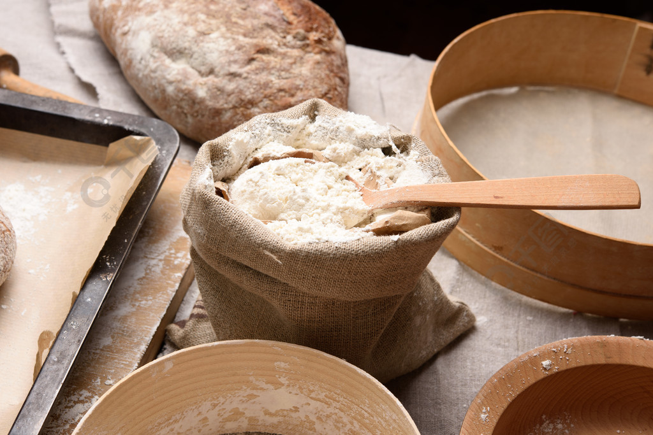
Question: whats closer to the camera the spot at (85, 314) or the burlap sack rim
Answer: The burlap sack rim

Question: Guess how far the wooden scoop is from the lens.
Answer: About 20.9 in

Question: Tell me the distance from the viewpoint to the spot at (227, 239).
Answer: About 21.0 in

